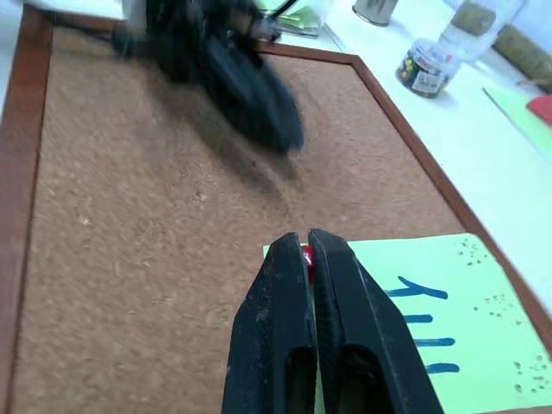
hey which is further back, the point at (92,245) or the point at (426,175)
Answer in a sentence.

I think the point at (426,175).

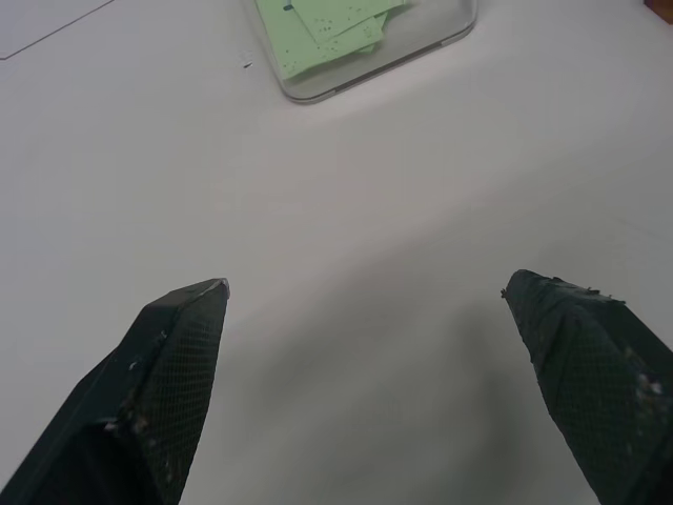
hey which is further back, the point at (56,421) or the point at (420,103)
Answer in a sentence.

I think the point at (420,103).

